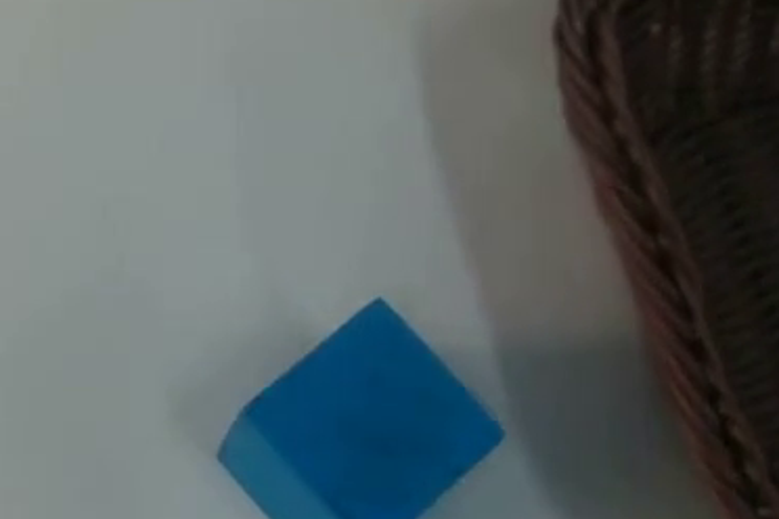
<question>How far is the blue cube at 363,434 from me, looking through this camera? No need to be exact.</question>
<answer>32 centimeters</answer>
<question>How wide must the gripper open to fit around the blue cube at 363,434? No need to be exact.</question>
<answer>6 centimeters</answer>
